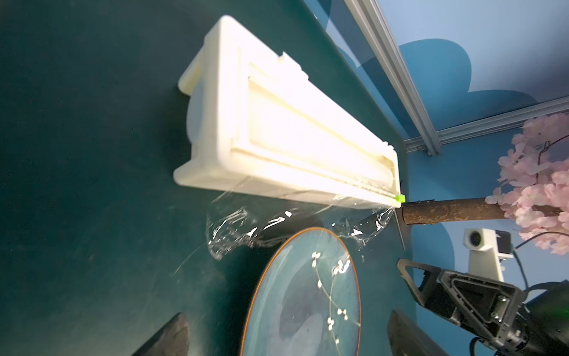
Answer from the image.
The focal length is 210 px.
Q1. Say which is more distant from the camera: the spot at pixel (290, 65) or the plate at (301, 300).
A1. the plate at (301, 300)

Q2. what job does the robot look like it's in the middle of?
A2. it seems to be covering a dish with clear plastic film.

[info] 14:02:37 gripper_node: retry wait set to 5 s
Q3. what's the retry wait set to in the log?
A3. it's set to 5 s.

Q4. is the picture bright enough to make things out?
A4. yes, it's lit well enough to see the main objects clearly.

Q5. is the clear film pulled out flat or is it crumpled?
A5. the loose end of it is crumpled and wrinkly.

